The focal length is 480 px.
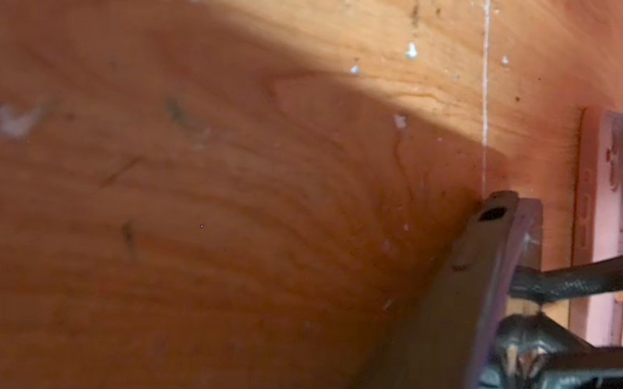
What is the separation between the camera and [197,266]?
0.10m

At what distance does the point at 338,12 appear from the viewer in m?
0.11

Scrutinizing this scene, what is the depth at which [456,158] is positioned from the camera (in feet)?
0.48

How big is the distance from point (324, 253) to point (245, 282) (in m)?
0.02

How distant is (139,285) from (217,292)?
14 millimetres

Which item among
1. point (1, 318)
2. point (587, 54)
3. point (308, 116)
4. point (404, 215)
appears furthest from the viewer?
point (587, 54)

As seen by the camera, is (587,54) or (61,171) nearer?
(61,171)

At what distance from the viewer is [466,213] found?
0.504 ft

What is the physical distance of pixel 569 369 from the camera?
117 mm

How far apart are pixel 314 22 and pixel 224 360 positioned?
6.6 cm

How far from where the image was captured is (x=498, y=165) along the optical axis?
0.17 meters

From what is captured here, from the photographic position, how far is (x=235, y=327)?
0.10 meters

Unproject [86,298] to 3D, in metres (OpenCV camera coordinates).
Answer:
(-0.031, 0.014, 0.085)

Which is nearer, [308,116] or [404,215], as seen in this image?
[308,116]

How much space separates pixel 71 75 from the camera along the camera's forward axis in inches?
3.14

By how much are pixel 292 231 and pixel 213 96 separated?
0.101 ft

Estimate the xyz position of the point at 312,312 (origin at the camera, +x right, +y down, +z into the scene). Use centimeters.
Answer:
(0.2, 2.4, 11.4)

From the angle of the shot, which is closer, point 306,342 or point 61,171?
point 61,171

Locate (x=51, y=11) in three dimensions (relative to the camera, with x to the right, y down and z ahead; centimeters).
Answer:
(-3.4, -2.4, 7.7)

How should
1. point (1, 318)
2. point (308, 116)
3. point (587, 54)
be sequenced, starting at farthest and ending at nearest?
point (587, 54)
point (308, 116)
point (1, 318)

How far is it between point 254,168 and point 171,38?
0.03m

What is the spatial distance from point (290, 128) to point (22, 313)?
0.05 metres

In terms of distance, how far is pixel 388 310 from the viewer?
0.13 meters
